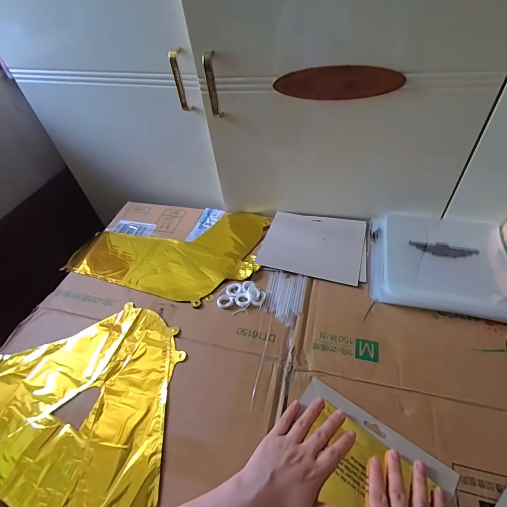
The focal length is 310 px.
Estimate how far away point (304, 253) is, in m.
0.620
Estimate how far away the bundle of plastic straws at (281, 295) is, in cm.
54.2
